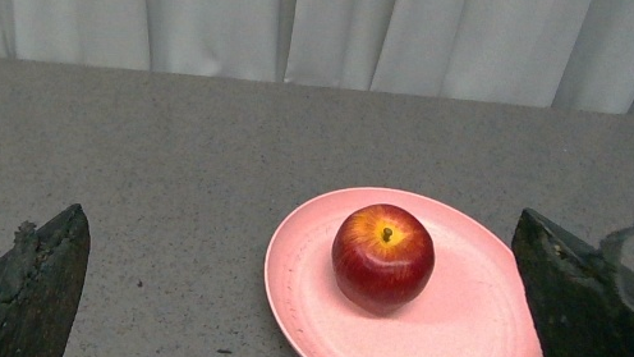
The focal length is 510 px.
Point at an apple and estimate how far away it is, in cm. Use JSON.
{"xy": [382, 245], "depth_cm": 39.1}
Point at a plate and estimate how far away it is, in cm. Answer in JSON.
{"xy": [456, 356], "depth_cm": 38.9}
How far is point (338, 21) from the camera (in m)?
0.696
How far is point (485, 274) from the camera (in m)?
0.455
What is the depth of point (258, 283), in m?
0.444
